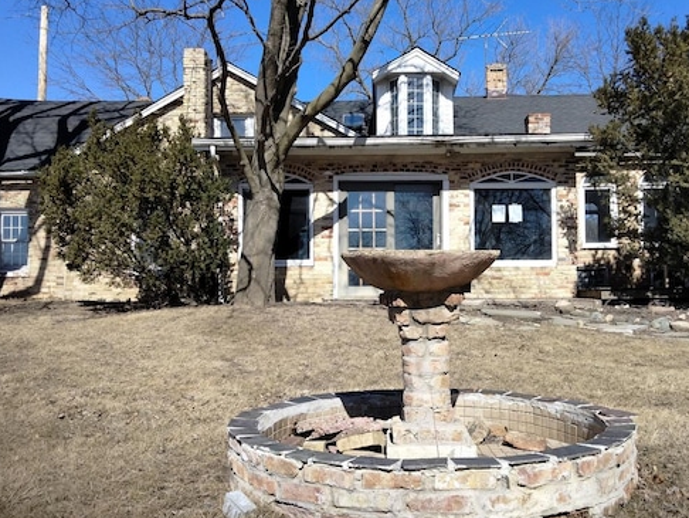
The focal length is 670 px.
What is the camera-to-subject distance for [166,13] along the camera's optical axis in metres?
9.92

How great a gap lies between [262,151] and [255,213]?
100 centimetres

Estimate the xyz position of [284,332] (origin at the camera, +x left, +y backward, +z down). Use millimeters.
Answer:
(804, -8997, 990)

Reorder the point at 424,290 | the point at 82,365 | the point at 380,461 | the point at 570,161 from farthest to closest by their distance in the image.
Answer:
1. the point at 570,161
2. the point at 82,365
3. the point at 424,290
4. the point at 380,461

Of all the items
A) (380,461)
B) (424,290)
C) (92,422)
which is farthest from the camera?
(92,422)

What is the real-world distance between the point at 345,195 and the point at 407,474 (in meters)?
11.0

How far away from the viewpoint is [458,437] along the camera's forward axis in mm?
3720

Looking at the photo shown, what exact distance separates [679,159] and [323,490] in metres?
9.67

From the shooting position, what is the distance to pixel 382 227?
13.7 meters

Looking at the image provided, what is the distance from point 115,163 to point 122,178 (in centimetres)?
24

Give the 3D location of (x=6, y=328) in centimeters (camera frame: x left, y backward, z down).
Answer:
(481, -978, 99)

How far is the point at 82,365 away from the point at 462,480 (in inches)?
224

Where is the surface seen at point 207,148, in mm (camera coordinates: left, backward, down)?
(2614, -12963, -2120)

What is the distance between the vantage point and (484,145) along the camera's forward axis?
12.8 m

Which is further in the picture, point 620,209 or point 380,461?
point 620,209

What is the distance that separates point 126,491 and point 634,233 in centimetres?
994

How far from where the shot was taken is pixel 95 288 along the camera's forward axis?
49.1 feet

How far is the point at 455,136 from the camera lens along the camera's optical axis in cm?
1261

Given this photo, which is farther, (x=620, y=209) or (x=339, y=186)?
(x=339, y=186)

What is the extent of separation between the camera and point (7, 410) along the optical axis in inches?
227

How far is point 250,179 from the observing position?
10.8 m

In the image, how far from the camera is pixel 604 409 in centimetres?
407

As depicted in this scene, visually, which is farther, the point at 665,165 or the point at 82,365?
the point at 665,165
